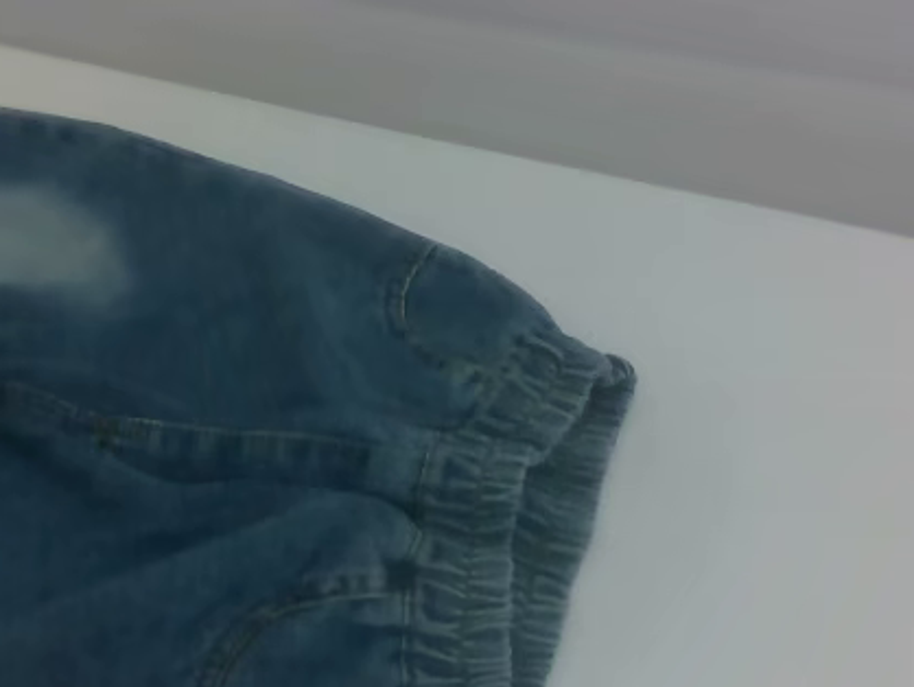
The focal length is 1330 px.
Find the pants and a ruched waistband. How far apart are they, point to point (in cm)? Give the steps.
Pants: pixel (73, 526), depth ≈ 53.9 cm
Ruched waistband: pixel (475, 578), depth ≈ 51.0 cm
Gap across the image ≈ 16.1 cm
Depth gap = 53.9 - 51.0 = 2.9 cm
Straight-line distance = √(gap across the image² + depth gap²) = √(16.1² + 2.9²) = 16.4 cm
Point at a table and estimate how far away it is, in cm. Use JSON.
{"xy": [816, 653], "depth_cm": 52.4}
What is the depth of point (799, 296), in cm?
67.1
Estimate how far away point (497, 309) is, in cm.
62.5
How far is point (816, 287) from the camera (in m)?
0.68
